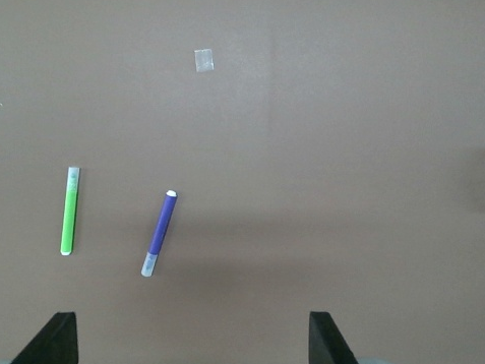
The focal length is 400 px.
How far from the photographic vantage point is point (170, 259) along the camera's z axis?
22.90 inches

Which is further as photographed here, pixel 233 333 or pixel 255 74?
pixel 233 333

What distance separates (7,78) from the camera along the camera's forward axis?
1.793ft

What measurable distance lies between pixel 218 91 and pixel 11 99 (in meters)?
0.30

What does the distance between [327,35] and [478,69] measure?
0.21m

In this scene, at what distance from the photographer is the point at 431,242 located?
58.0 cm

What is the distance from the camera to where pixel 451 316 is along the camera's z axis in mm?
594

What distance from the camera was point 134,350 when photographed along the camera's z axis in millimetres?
599

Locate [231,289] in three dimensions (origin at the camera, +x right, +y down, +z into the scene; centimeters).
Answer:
(-1.6, 15.9, 58.8)

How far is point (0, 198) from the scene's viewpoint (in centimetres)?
56.9

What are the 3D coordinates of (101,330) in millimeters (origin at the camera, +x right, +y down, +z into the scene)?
(-217, 227, 595)

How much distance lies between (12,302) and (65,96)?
329 millimetres

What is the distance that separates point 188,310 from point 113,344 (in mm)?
130

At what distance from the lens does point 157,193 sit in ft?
1.87

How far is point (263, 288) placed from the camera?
58.8 centimetres

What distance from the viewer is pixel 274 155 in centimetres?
56.3

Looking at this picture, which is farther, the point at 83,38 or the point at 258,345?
the point at 258,345

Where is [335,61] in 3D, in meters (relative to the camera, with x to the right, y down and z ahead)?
(0.128, -0.166, 0.547)

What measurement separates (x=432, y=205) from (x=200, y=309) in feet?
1.21

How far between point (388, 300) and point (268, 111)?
326 mm

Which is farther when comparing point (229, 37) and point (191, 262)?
point (191, 262)
